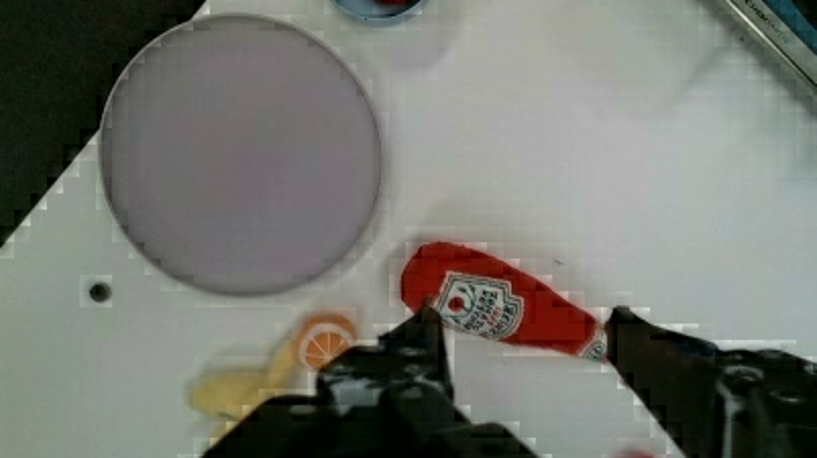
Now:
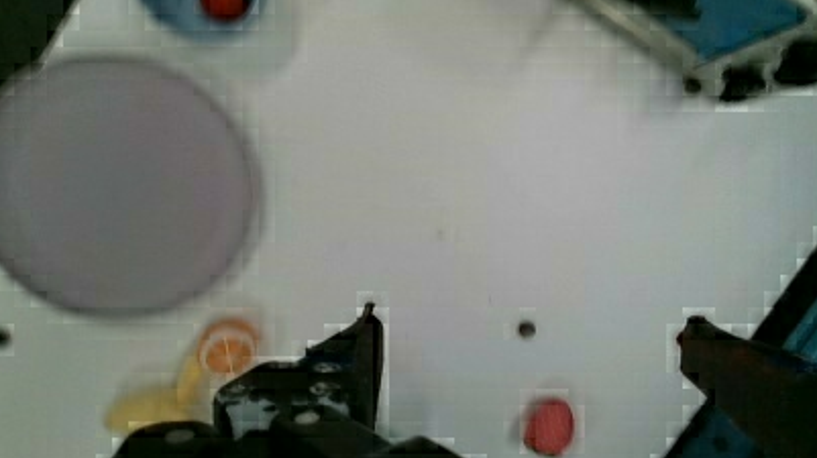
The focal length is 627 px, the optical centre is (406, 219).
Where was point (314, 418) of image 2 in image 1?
on the gripper
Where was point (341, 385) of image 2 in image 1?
on the gripper
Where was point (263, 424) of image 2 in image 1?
on the gripper
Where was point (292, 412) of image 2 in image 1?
on the gripper
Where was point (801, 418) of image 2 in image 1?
on the gripper
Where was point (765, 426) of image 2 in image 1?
on the gripper
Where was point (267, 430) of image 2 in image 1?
on the gripper
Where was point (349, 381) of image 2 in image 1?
on the gripper
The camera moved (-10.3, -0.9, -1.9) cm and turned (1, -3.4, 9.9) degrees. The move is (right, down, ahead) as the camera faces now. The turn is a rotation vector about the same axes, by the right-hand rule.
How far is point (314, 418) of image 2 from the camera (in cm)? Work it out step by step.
In image 1: it moves with the camera, so can't triangulate
Estimated depth ≈ 10.1 cm
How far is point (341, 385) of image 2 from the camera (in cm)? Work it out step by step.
In image 1: it moves with the camera, so can't triangulate
Estimated depth ≈ 11.5 cm
